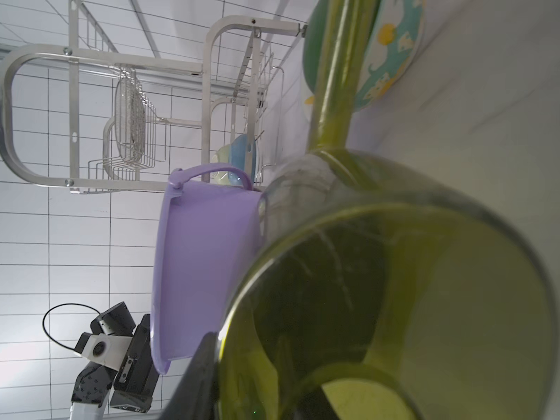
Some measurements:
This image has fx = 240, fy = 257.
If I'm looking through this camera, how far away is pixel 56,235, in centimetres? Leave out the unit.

62.7

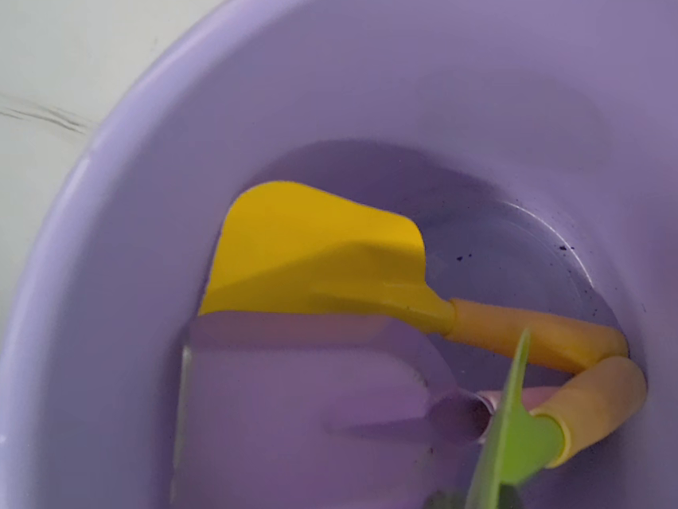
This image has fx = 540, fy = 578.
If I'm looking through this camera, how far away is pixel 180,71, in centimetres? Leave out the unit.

11.2

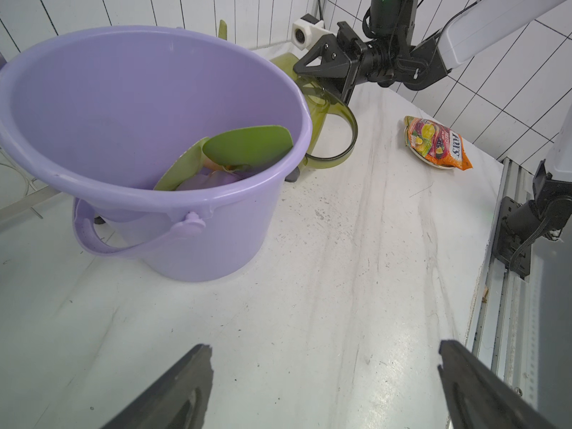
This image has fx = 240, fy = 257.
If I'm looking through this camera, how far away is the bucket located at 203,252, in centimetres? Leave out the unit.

22.5

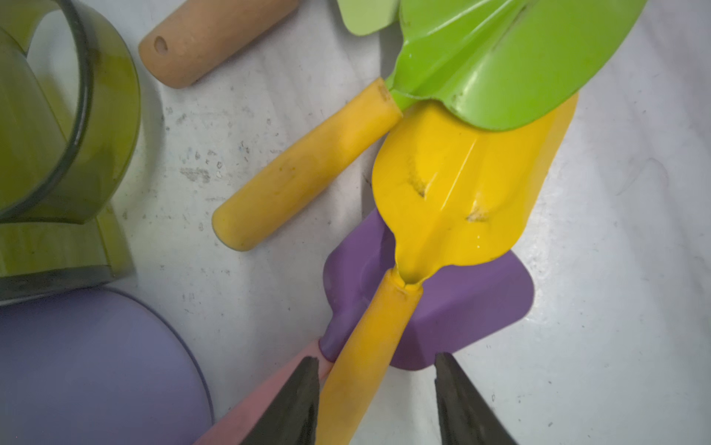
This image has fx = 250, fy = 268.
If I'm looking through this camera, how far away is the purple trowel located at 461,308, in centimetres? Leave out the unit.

11.5

